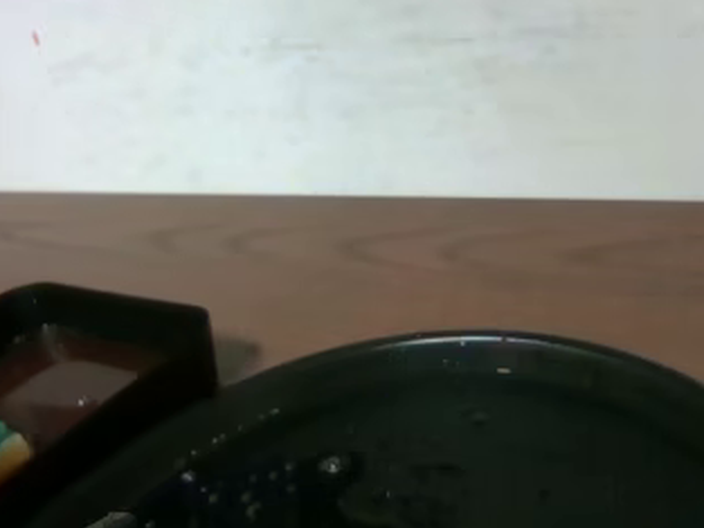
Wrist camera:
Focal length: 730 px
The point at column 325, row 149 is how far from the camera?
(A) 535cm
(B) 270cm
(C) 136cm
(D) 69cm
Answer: D
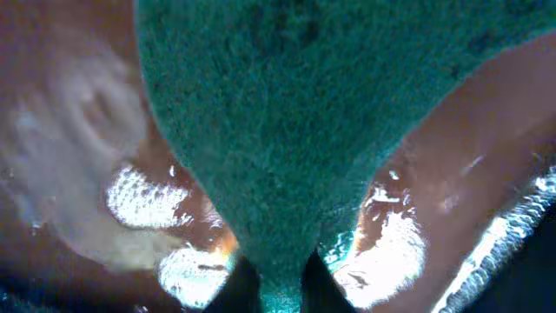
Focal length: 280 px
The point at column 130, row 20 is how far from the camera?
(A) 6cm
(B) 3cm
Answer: A
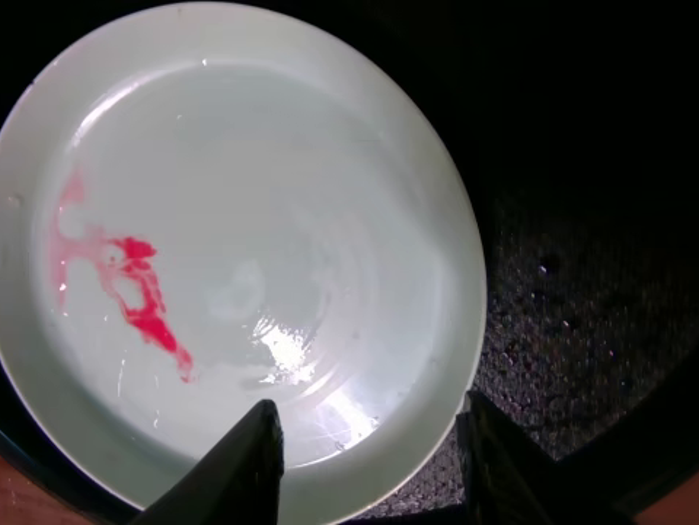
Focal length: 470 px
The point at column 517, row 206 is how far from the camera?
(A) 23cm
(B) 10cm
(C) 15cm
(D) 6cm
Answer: C
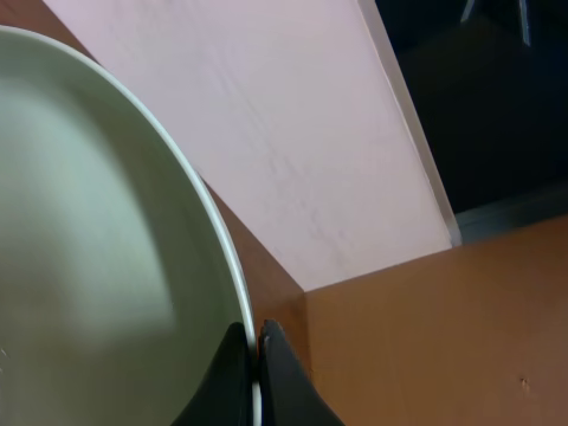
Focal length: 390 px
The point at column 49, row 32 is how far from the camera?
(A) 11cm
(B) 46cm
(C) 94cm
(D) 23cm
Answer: B
